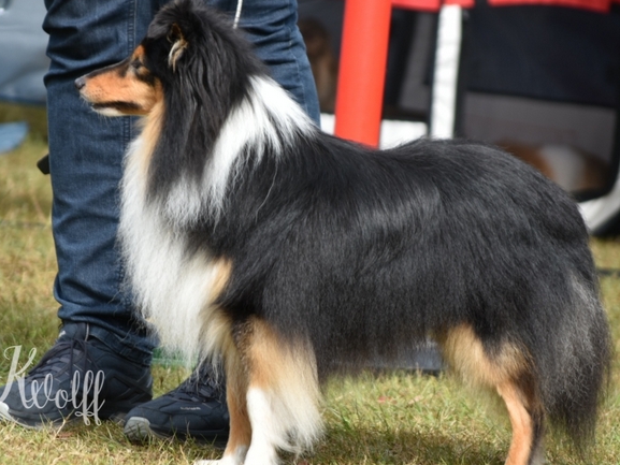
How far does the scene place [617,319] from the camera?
28.3 feet

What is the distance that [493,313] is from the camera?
460 cm

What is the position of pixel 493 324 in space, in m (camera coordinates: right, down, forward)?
(0.45, 0.23, 4.62)

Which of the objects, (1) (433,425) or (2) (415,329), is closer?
(2) (415,329)

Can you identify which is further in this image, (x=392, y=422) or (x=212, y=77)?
(x=392, y=422)

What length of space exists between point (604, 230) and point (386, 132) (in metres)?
1.53

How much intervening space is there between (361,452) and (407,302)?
0.93 m

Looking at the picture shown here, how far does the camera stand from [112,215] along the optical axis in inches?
208

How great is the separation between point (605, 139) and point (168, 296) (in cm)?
780

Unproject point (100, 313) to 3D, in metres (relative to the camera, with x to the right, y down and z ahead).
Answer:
(-0.60, 0.23, 5.36)

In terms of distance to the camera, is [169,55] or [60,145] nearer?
[169,55]

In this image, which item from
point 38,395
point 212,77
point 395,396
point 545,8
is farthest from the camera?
point 545,8

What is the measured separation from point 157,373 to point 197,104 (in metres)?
2.30

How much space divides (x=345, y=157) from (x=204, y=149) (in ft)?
1.34

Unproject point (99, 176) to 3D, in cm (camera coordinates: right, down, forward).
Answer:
(-59, -16, 527)

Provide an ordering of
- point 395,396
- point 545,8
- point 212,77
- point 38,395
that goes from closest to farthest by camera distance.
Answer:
point 212,77 < point 38,395 < point 395,396 < point 545,8

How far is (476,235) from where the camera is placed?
4.55 meters

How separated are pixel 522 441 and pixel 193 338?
2.94ft

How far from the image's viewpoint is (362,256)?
4.49 m

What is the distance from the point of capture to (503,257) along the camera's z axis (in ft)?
15.0

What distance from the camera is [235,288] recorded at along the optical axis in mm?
4416

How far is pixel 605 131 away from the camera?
39.6 ft

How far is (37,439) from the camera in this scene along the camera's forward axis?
4981 mm
